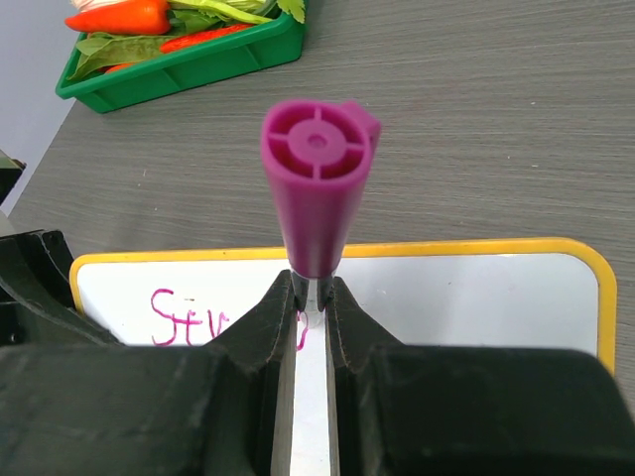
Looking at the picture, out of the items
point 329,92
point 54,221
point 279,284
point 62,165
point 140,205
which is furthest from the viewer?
point 62,165

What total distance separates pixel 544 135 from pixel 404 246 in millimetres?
231

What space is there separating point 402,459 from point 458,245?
146 millimetres

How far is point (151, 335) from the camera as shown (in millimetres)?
237

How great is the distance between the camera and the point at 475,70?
1.223ft

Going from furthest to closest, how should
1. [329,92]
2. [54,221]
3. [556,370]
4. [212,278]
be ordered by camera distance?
[54,221]
[329,92]
[212,278]
[556,370]

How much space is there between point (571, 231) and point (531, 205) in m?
0.034

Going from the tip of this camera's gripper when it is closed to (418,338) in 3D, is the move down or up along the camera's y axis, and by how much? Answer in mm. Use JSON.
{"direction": "down", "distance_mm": 29}

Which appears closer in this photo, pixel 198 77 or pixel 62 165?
pixel 198 77

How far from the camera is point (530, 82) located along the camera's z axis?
1.139 feet

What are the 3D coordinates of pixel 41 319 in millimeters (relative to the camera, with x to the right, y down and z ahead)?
(-170, 50, 235)

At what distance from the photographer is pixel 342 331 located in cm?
8.8

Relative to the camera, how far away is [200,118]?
497mm

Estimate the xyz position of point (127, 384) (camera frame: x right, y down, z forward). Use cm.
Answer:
(-1.6, 1.2, 3.3)

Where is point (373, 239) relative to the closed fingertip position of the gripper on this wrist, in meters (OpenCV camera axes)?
(0.051, -0.016, 0.195)

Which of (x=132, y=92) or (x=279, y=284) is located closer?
(x=279, y=284)

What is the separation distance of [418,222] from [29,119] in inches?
25.14

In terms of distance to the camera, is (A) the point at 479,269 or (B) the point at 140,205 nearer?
(A) the point at 479,269

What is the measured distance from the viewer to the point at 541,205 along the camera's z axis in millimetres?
302

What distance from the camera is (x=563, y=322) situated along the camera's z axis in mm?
157

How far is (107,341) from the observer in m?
0.241

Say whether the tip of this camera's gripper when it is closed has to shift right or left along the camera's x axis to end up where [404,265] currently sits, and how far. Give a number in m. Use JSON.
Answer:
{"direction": "right", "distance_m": 0.041}

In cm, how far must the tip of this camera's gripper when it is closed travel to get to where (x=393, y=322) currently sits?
5.6

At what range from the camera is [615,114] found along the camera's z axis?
30.9 centimetres

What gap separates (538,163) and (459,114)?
85mm

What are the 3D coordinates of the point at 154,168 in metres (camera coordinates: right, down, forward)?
(-0.209, -0.088, 0.492)

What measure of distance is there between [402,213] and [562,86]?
0.580 ft
